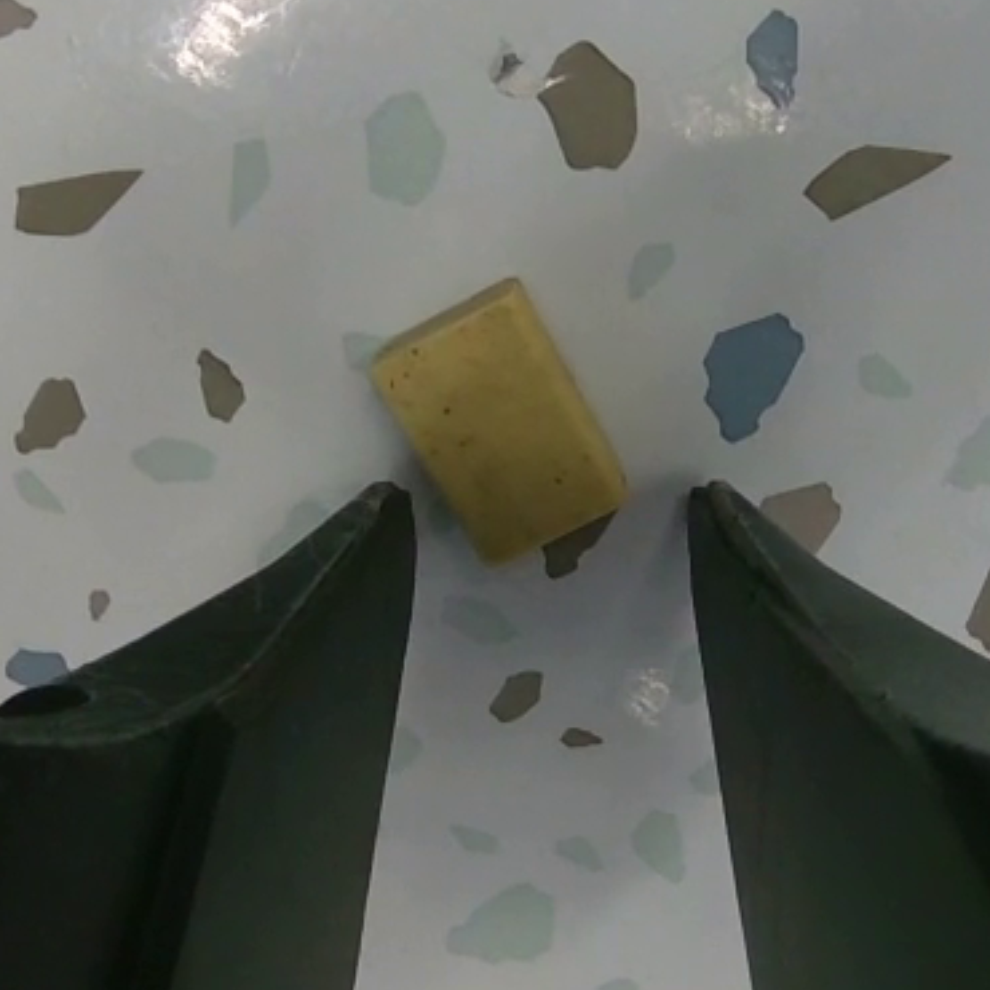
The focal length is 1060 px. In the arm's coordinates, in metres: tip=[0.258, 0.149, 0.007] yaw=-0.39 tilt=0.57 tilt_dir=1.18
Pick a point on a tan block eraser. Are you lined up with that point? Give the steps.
Tan block eraser: at (474, 383)
Spot straight below the gripper: (543, 506)
Gap right in the picture ≈ -0.009 m
Gap up in the picture ≈ 0.021 m
Picture right, in the arm's axes = (cos(yaw), sin(yaw)) = (cos(-0.39), sin(-0.39)) = (0.925, -0.380)
Picture up, in the arm's axes = (-sin(yaw), cos(yaw)) = (0.380, 0.925)
Move = gap right × picture right + gap up × picture up = -0.009 × (0.925, -0.380) + 0.021 × (0.380, 0.925) = (0.000, 0.023) m
Goal = tip + move = (0.258, 0.149) + (0.000, 0.023) = (0.258, 0.172) m
Length of the move = √(0.000² + 0.023²) = 0.023 m
Lined up (within 0.02 m)? 0.023 ≥ 0.02, so no
